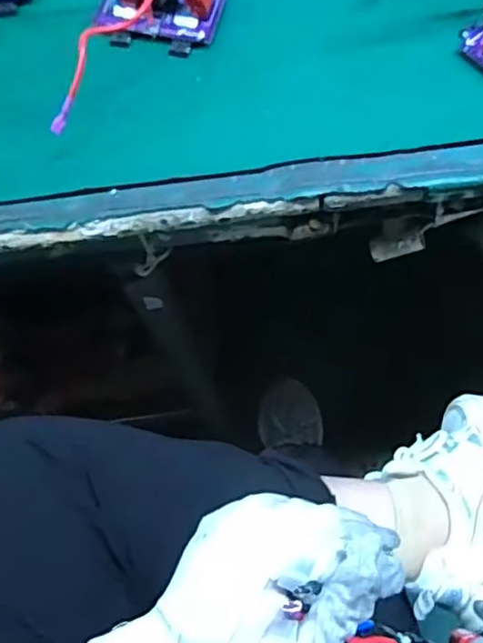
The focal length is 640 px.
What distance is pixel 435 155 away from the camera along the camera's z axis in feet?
1.50

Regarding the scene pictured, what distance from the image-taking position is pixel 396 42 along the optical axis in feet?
1.67

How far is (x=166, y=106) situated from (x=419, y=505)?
0.39 meters

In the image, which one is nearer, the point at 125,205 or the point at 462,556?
the point at 125,205

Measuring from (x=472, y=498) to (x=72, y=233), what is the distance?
1.315ft

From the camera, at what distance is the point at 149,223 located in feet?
1.54

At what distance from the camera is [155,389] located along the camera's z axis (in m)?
0.94

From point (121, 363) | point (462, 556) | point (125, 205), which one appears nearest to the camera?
point (125, 205)

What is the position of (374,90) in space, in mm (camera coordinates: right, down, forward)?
(107, -185, 506)

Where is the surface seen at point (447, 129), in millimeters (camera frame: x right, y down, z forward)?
(159, -147, 481)

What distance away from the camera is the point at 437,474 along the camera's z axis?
1.828ft

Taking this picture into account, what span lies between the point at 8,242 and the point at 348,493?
32.7 cm

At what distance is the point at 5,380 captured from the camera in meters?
0.84

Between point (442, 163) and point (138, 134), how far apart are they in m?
0.23

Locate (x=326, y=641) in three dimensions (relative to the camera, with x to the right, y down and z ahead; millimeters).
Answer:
(36, 137, 269)

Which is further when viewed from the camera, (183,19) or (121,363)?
(121,363)

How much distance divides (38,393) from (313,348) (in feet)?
1.72

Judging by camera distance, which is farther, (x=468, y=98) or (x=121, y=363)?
(x=121, y=363)

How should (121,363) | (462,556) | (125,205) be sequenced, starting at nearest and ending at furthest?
(125,205) → (462,556) → (121,363)

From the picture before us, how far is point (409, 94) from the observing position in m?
0.50

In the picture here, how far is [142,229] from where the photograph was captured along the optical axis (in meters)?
0.47

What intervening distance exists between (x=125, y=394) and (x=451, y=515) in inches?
20.98

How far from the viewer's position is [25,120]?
1.700 feet
